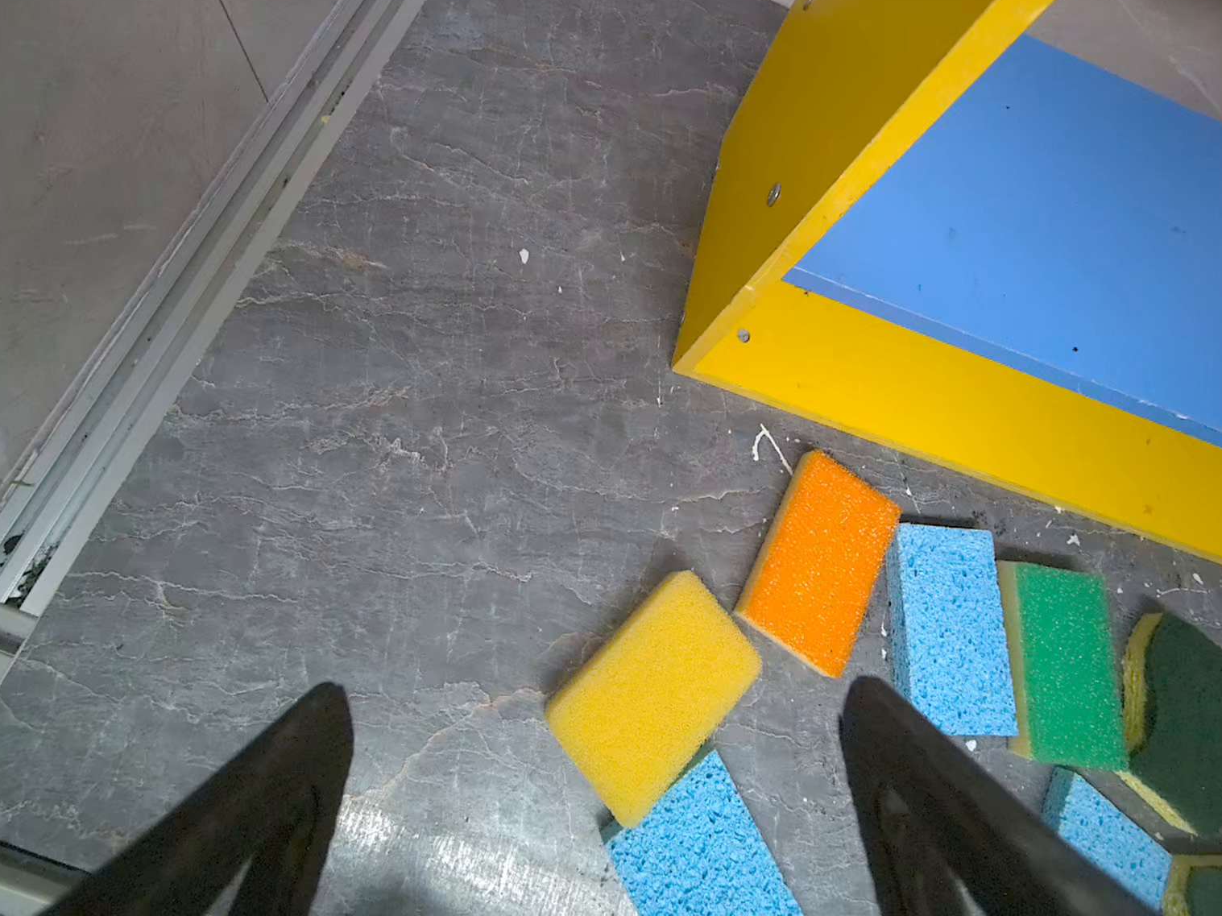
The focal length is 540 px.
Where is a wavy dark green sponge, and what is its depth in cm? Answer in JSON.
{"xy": [1178, 669], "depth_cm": 36.7}
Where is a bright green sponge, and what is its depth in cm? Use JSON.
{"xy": [1054, 602], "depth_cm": 36.7}
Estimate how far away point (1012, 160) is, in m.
0.290
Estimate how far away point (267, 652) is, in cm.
29.2
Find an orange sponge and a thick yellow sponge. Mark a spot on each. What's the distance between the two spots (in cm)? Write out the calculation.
Orange sponge: pixel (834, 524), depth: about 35.2 cm
Thick yellow sponge: pixel (662, 682), depth: about 30.2 cm
Gap across the image: about 13.8 cm
Depth gap = 35.2 - 30.2 = 5.0 cm
Straight-line distance = sqrt(gap across the image^2 + depth gap^2) = sqrt(13.8^2 + 5.0^2) = 14.7 cm
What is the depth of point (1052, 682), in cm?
35.2
